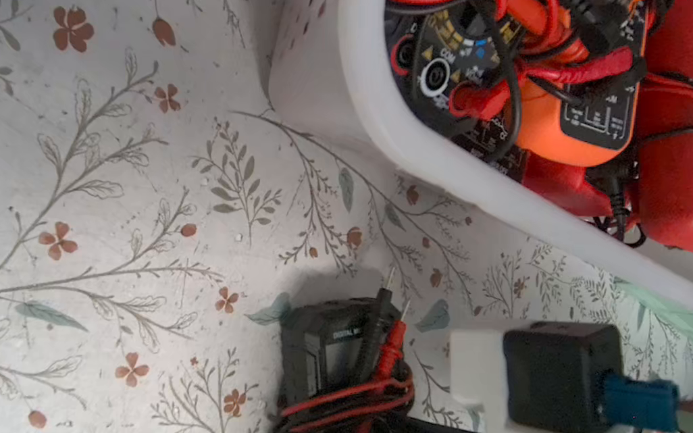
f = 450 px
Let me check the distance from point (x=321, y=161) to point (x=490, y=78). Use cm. It's about 8.6 cm.
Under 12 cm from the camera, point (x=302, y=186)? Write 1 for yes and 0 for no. 0
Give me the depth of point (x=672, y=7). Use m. Point (x=672, y=7) sits about 0.309 m away.
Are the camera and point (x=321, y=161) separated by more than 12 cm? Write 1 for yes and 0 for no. 1
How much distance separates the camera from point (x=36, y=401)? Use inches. Point (x=36, y=401) sits about 6.1 in away.
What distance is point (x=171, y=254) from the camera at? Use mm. Its depth is about 195 mm.
